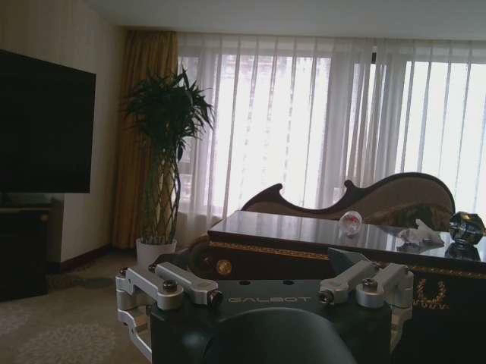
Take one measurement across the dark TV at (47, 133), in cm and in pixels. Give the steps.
Physical size ≈ 89.3 cm
Opposite edges: (47, 62), (47, 192)
Size in pixels = 192 - 62 = 130 px
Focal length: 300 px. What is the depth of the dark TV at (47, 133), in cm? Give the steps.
Depth = focal length × physical size / size in pixels = 300 × 89.3 / 130 = 206.1 cm
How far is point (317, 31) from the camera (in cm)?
263.2
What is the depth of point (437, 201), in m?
2.156
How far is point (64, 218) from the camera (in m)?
2.376
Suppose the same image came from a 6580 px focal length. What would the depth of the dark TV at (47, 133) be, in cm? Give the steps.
Depth = focal length × physical size / size in pixels = 6580 × 89.3 / 130 = 4520.0 cm
